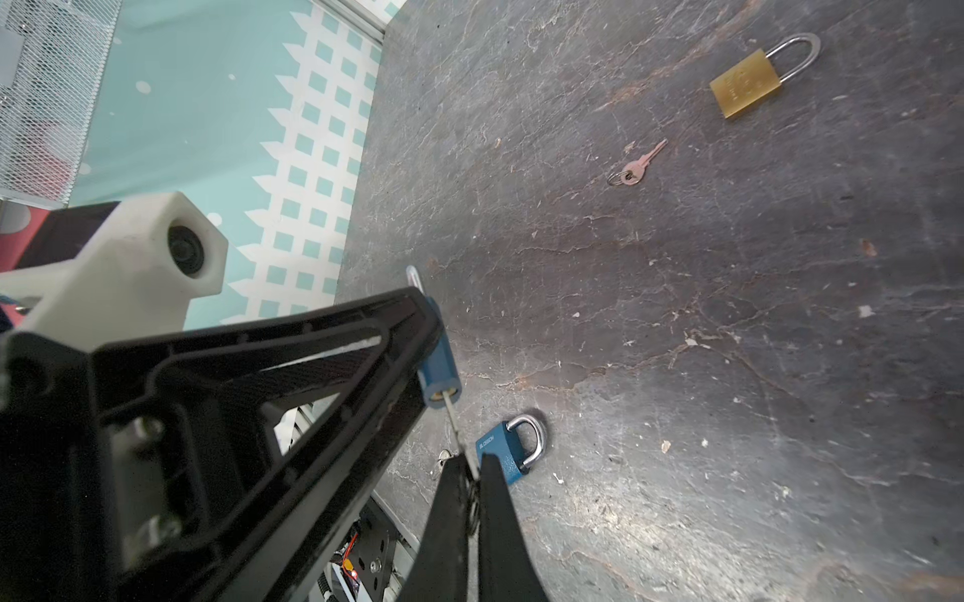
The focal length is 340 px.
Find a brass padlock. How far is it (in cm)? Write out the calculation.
Position in the image: (751, 80)
Edges: (755, 51), (778, 87)
Span in the image = √((778 − 755)² + (87 − 51)²) = 43 px
Physical span ≈ 2.3 cm
Depth = focal length × physical span / span in the image = 340 × 2.3 / 43 = 18.2 cm
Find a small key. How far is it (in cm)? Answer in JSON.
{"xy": [634, 170], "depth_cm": 22.1}
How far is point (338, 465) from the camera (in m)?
0.074
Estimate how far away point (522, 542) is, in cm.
6.4
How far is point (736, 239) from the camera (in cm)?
17.5
